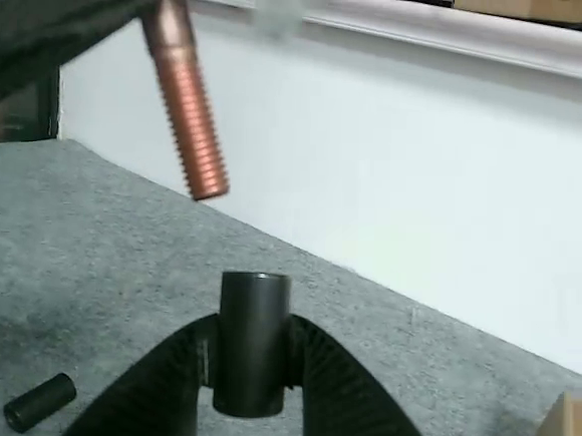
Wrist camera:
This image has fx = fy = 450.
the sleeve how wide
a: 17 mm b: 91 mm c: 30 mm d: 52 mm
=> a
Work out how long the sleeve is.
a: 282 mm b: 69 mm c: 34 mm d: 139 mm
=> c
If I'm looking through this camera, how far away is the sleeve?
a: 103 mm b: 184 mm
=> a
